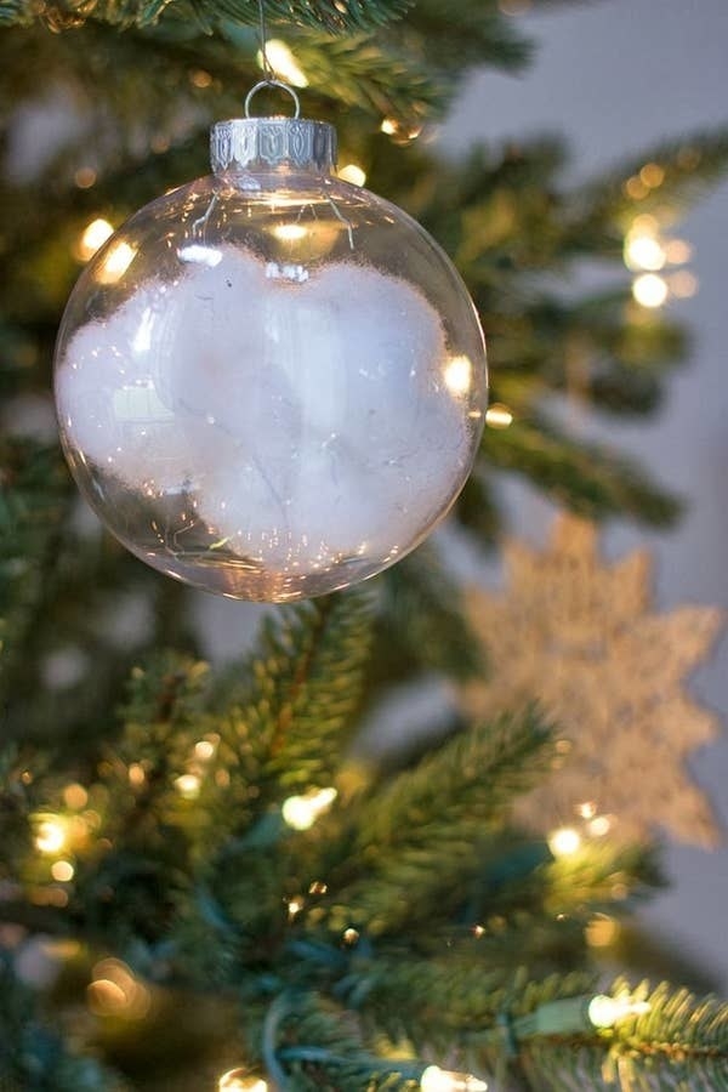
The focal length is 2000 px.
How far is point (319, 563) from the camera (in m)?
0.375
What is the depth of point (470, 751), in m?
0.489
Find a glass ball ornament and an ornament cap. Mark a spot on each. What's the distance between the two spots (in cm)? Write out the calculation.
Glass ball ornament: at (269, 373), depth ~ 35.0 cm
Ornament cap: at (272, 144), depth ~ 37.4 cm
Difference across the image ~ 4.5 cm
Depth difference = 37.4 - 35.0 = 2.4 cm
Distance = sqrt(difference across the image**2 + depth difference**2) = sqrt(4.5**2 + 2.4**2) = 5.1 cm
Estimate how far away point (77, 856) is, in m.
0.470
